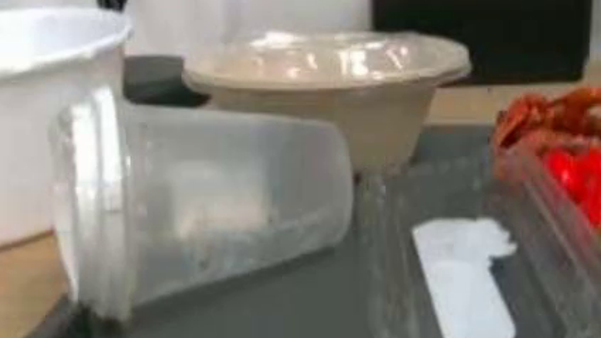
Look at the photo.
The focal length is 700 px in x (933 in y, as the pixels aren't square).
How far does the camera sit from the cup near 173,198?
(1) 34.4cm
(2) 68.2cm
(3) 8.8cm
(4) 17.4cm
1
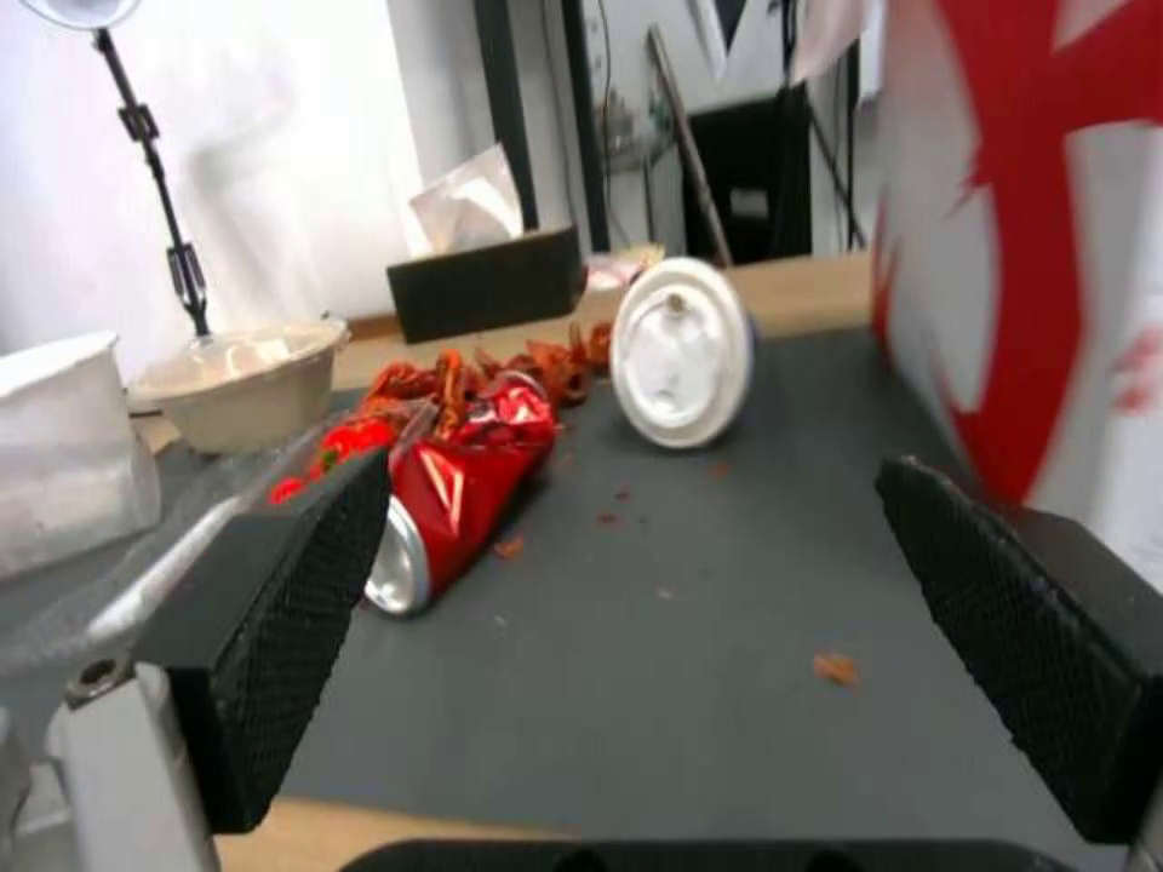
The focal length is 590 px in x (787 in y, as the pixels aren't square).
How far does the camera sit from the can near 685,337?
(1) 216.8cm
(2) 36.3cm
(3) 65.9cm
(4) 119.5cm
2
